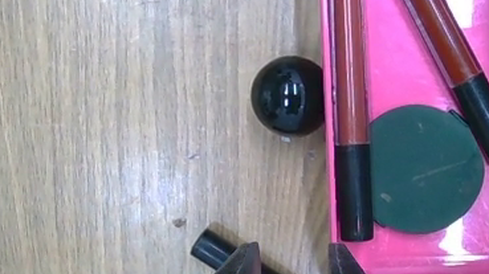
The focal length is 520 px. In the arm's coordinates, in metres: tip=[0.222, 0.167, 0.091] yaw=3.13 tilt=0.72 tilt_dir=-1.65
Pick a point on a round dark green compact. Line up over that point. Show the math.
Round dark green compact: at (423, 168)
Where the gripper would land: (289, 205)
Error right in the image ≈ 0.054 m
Error up in the image ≈ 0.018 m
Image right, in the arm's axes = (cos(yaw), sin(yaw)) = (cos(3.13), sin(3.13)) = (-1.000, 0.012)
Image up, in the arm's axes = (-sin(yaw), cos(yaw)) = (-0.012, -1.000)
Move = error right × image right + error up × image up = 0.054 × (-1.000, 0.012) + 0.018 × (-0.012, -1.000) = (-0.054, -0.017) m
New position = tip + move = (0.222, 0.167) + (-0.054, -0.017) = (0.168, 0.150) m
Length of the move = √((-0.054)² + (-0.017)²) = 0.057 m
Lined up to begin with (within 0.02 m)? 0.057 ≥ 0.02, so no
